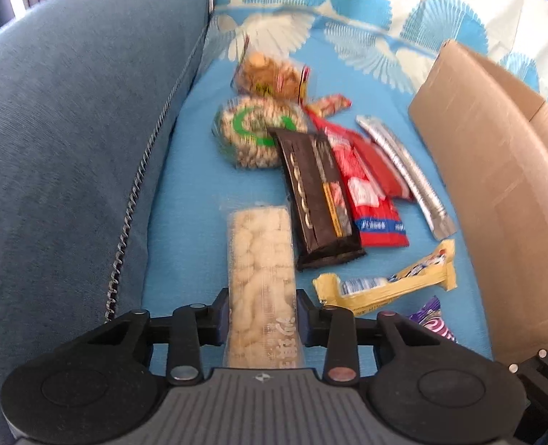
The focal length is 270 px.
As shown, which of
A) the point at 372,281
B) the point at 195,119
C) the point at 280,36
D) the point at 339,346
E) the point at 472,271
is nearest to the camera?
the point at 339,346

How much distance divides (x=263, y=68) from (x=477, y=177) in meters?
0.241

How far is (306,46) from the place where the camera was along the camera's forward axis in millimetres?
348

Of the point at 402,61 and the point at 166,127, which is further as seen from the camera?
the point at 402,61

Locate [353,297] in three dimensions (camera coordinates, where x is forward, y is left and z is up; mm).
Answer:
(162, -51, -48)

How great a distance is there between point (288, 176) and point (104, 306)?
0.501 ft

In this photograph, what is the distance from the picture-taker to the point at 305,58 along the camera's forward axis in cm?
33.7

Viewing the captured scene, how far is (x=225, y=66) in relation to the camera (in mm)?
302

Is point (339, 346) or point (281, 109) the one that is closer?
point (339, 346)

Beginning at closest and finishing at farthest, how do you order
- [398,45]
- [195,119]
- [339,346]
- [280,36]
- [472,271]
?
[339,346] < [472,271] < [195,119] < [280,36] < [398,45]

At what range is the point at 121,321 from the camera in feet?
0.254

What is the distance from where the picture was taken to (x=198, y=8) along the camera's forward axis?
26.9 cm

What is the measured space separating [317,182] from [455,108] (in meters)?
0.194

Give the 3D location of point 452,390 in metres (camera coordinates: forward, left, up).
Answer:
(0.045, -0.045, -0.041)

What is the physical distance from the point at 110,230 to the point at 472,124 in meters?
0.322

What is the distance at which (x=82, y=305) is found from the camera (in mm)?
100

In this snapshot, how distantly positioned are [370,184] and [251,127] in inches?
4.50

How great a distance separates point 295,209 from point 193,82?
229 millimetres

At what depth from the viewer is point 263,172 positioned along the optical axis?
0.236 metres

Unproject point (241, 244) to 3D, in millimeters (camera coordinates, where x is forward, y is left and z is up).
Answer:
(149, 18, -12)

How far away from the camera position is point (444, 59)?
0.732ft

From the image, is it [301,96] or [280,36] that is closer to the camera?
[301,96]

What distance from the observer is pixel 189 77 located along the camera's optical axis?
0.283 meters
